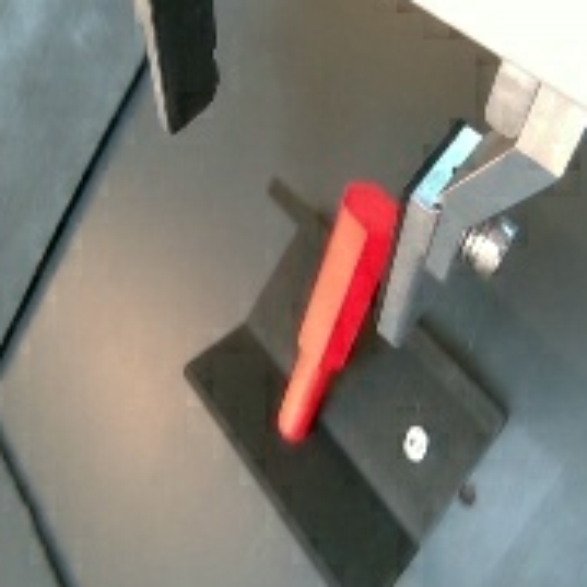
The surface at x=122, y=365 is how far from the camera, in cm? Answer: 31.4
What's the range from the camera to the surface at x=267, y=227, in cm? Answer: 28.4
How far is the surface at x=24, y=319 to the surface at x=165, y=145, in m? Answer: 0.145
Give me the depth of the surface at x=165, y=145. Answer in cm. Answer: 31.9
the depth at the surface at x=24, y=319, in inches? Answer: 13.9
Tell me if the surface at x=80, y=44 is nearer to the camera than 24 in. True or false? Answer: true
